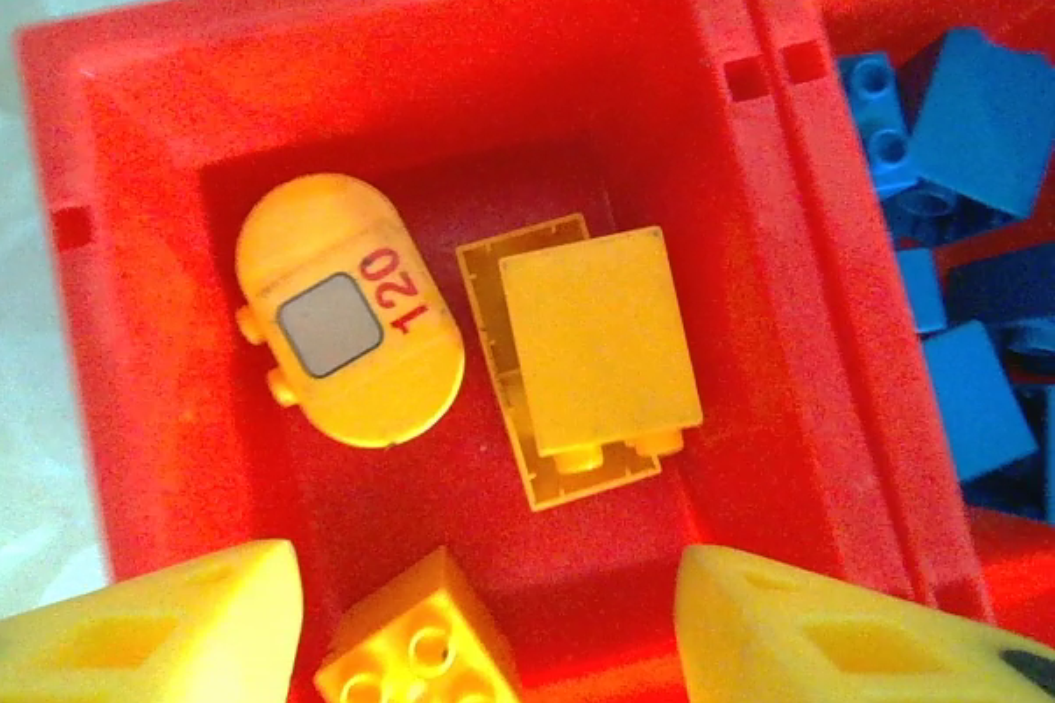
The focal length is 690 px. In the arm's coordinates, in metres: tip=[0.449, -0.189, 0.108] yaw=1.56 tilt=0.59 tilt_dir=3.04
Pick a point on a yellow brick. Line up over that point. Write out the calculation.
Yellow brick: at (417, 667)
Where the gripper would land: (466, 501)
Error right in the image ≈ -0.011 m
Error up in the image ≈ -0.027 m
Image right, in the arm's axes = (cos(yaw), sin(yaw)) = (cos(1.56), sin(1.56)) = (0.011, 1.000)
Image up, in the arm's axes = (-sin(yaw), cos(yaw)) = (-1.000, 0.011)
Move = error right * image right + error up * image up = -0.011 * (0.011, 1.000) + (-0.027) * (-1.000, 0.011) = (0.027, -0.011) m
New position = tip + move = (0.449, -0.189) + (0.027, -0.011) = (0.476, -0.200) m
Distance to move = sqrt(0.027^2 + (-0.011)^2) = 0.029 m
Lined up already (within 0.02 m)? 0.029 >= 0.02, so no
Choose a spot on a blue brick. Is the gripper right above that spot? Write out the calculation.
Blue brick: at (982, 418)
Where the gripper would land: (466, 501)
Error right in the image ≈ 0.114 m
Error up in the image ≈ 0.022 m
Image right, in the arm's axes = (cos(yaw), sin(yaw)) = (cos(1.56), sin(1.56)) = (0.011, 1.000)
Image up, in the arm's axes = (-sin(yaw), cos(yaw)) = (-1.000, 0.011)
Move = error right * image right + error up * image up = 0.114 * (0.011, 1.000) + 0.022 * (-1.000, 0.011) = (-0.021, 0.114) m
New position = tip + move = (0.449, -0.189) + (-0.021, 0.114) = (0.428, -0.075) m
Distance to move = sqrt((-0.021)^2 + 0.114^2) = 0.116 m
Lined up (within 0.02 m)? 0.116 >= 0.02, so no
